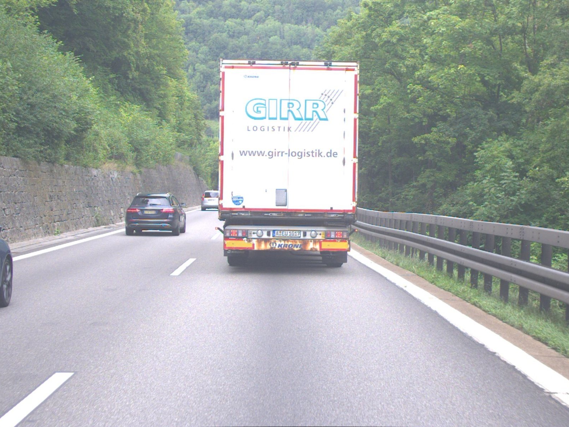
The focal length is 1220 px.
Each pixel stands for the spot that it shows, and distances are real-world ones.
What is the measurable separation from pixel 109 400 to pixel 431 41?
53.1m

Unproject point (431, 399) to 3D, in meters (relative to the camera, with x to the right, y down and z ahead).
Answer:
(1.13, 1.41, 9.30)

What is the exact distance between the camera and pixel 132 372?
10.5 m

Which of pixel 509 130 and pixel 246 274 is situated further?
pixel 509 130

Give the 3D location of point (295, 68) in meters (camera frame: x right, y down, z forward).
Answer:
(0.20, -2.57, 21.73)

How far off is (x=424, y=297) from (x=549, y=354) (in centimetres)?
627

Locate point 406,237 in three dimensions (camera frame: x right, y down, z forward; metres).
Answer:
(2.97, 0.59, 29.72)

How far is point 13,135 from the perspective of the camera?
112 feet

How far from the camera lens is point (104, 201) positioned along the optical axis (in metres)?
49.2

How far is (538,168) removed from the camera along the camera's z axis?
4791cm

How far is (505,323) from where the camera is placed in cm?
1512

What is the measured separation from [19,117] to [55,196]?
4.80m

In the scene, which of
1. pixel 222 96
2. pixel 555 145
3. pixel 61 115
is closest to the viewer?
pixel 222 96

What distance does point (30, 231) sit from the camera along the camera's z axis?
3357cm

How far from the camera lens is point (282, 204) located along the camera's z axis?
2173 cm

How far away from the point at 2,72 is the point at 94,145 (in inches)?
655

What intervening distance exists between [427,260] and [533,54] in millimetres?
24909

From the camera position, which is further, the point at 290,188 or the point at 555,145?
the point at 555,145

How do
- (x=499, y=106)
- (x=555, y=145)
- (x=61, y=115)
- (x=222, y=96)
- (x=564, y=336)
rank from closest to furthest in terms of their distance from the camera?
(x=564, y=336) → (x=222, y=96) → (x=61, y=115) → (x=555, y=145) → (x=499, y=106)

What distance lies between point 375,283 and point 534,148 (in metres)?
27.7

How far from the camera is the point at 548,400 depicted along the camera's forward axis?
9.26 meters

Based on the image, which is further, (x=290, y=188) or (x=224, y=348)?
(x=290, y=188)

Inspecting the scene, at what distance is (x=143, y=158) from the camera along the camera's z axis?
69.8 m
